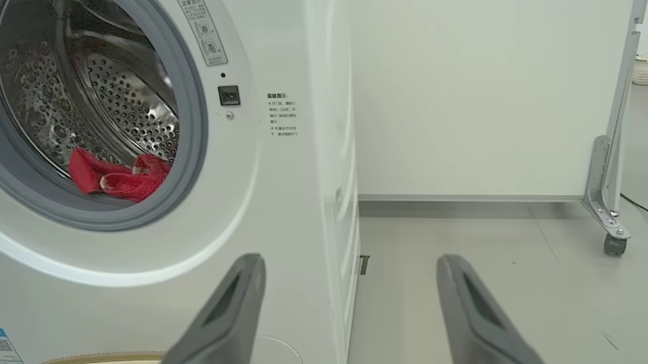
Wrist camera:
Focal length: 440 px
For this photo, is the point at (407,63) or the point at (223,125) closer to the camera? the point at (223,125)
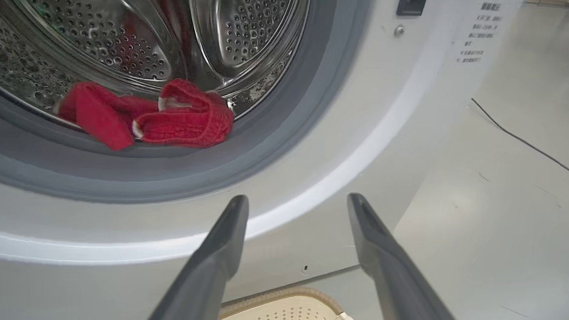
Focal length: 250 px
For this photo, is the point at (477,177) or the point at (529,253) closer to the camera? the point at (529,253)
